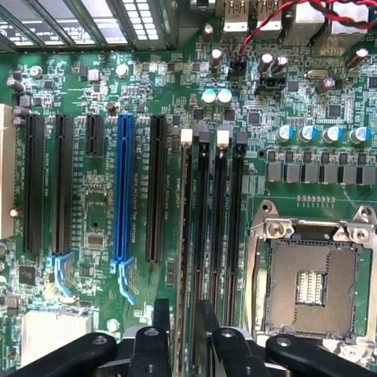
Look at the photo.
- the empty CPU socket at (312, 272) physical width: 48 mm
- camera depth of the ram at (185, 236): 193 mm
